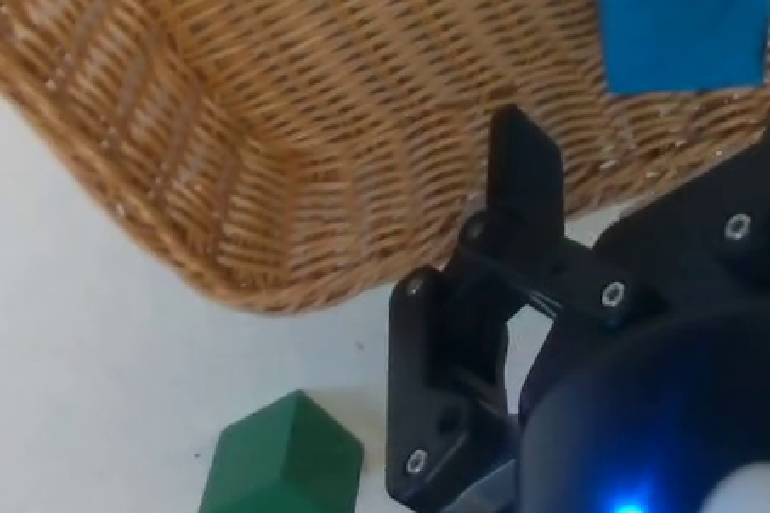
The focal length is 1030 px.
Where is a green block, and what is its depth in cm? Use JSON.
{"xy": [281, 493], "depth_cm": 45.1}
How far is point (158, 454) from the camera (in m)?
0.510
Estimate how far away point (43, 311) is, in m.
0.455
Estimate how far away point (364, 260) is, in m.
0.371
